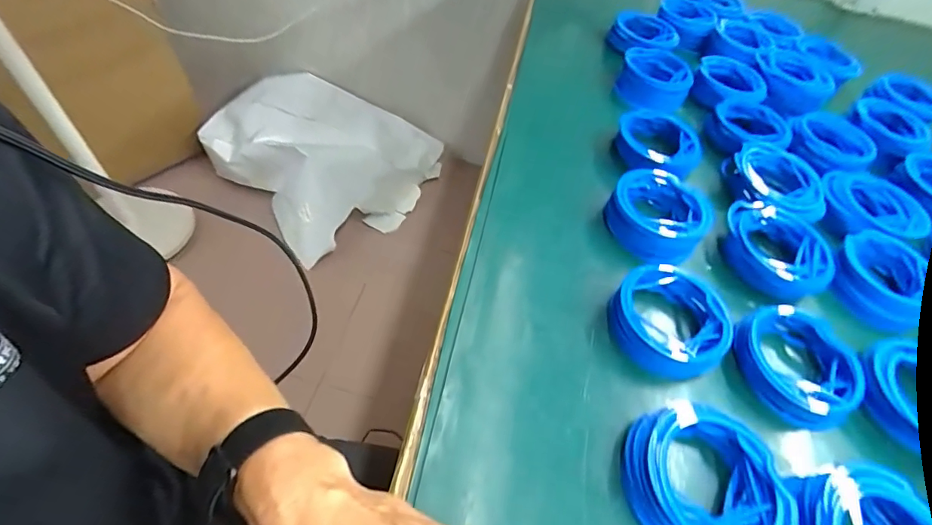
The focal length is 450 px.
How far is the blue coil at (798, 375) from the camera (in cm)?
40.3
